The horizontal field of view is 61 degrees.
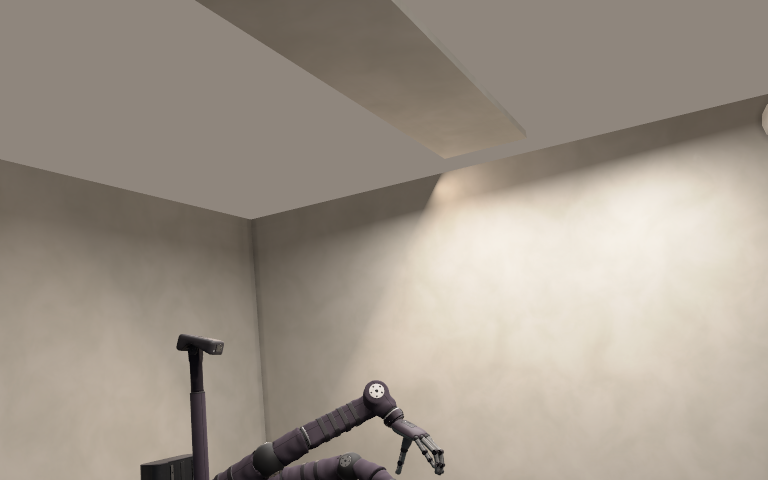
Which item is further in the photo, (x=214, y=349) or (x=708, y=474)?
(x=708, y=474)

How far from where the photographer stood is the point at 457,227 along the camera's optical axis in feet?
15.253

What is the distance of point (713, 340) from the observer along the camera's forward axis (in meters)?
3.828

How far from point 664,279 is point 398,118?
1.939 metres

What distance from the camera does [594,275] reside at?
418.0 cm

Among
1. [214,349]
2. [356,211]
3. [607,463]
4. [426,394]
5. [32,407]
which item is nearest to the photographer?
[214,349]

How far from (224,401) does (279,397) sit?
1.608 feet

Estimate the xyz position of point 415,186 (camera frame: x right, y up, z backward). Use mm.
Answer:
(235, 399, -4842)

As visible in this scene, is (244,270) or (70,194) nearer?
(70,194)

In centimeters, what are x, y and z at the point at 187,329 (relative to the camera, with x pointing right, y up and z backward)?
(-139.6, -63.6, -461.6)

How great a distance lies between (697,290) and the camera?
12.794 feet

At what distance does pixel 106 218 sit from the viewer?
4157 millimetres

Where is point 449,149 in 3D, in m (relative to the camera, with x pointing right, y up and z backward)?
(0.412, 0.569, -4.087)

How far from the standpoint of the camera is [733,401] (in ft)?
12.282

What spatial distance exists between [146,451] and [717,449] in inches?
135.67

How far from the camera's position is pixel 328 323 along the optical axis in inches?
198.23

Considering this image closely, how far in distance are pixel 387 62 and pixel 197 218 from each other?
102.46 inches

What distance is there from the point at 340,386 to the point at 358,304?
634mm

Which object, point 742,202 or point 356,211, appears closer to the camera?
point 742,202

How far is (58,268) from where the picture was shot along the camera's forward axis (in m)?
3.782

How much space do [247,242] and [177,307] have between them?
39.68 inches

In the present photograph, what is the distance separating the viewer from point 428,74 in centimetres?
299.2

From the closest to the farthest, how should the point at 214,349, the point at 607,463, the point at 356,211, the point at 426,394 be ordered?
1. the point at 214,349
2. the point at 607,463
3. the point at 426,394
4. the point at 356,211
